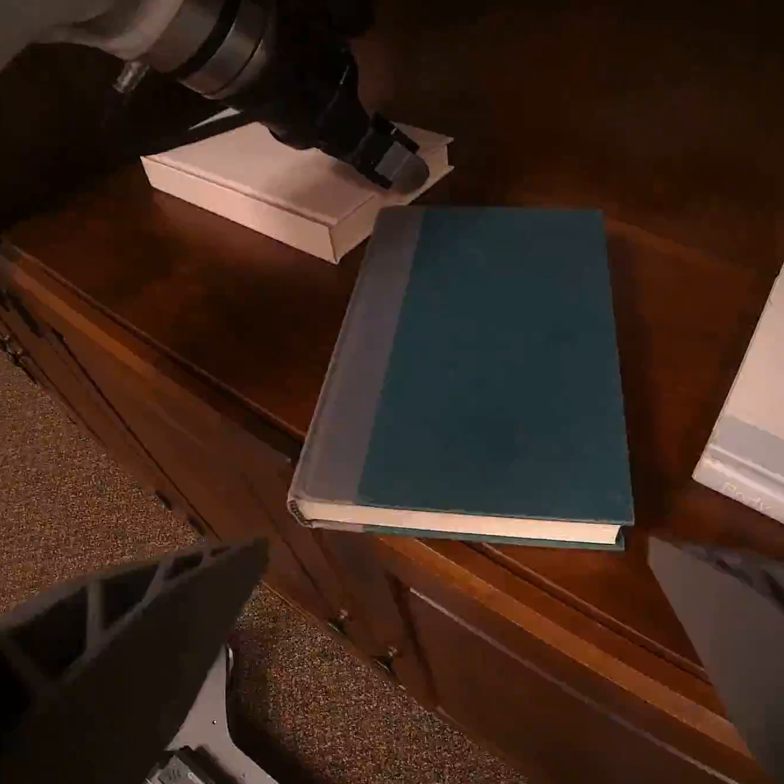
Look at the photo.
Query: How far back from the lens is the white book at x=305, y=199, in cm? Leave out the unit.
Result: 41.6
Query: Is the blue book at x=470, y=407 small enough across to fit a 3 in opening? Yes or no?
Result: No.
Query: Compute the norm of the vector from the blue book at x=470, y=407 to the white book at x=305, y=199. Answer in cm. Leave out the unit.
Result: 23.2
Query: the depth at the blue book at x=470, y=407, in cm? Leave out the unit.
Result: 29.0
